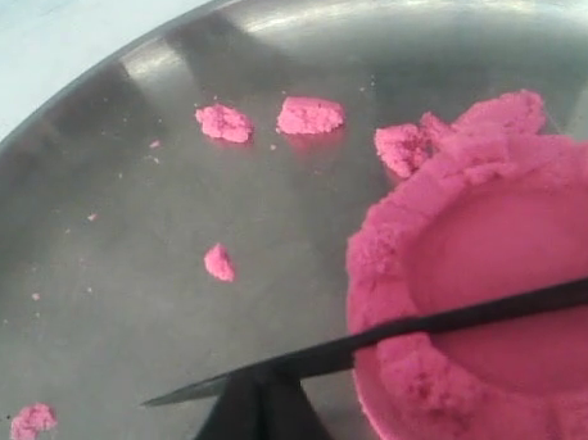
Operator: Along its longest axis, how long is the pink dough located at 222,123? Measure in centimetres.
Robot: around 1.6 centimeters
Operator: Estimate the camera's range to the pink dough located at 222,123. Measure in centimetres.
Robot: around 16.4 centimeters
